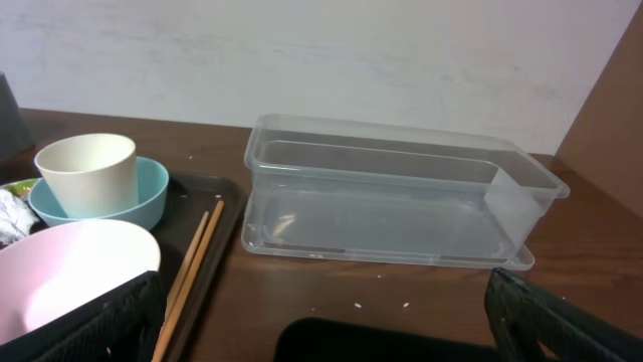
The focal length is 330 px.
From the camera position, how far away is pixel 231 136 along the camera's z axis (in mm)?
562

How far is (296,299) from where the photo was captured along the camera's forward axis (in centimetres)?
29.5

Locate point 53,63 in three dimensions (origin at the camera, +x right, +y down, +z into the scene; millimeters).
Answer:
(-444, -194, 542)

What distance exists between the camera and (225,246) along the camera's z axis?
339 millimetres

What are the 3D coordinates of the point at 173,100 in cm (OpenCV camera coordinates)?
(-25.9, -14.1, 57.8)

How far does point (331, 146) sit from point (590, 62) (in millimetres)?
526

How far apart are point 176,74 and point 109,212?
1.090 feet

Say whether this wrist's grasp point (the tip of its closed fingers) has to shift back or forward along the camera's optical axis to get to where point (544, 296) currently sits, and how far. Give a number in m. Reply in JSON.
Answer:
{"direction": "back", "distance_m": 0.021}

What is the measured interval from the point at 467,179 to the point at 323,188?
0.214 m

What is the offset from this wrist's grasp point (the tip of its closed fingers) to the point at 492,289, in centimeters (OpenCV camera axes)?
(5.0, -0.4, -0.2)

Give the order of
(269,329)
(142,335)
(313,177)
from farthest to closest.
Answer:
1. (313,177)
2. (269,329)
3. (142,335)

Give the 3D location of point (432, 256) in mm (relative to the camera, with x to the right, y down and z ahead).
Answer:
(126, 86, 359)

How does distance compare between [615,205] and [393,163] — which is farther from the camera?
[615,205]

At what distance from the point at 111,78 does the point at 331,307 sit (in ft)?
1.762

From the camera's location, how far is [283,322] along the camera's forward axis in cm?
27.4

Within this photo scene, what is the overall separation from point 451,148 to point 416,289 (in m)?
0.178

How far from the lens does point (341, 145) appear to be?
39.3cm

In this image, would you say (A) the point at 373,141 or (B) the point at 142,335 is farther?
(A) the point at 373,141

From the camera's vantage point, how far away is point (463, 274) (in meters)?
0.349

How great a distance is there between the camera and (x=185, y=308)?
0.271 m

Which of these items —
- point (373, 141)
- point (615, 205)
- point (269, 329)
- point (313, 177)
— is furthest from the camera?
point (615, 205)

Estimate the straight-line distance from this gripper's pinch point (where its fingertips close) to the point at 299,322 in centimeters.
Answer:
20.0

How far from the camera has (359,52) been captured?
0.545 m

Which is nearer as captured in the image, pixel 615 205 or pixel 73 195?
pixel 73 195

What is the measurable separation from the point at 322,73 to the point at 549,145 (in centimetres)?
48.0

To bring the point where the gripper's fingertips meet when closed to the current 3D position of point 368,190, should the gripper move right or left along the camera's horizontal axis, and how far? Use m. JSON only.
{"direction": "right", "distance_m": 0.047}

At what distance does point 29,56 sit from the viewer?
1.756 ft
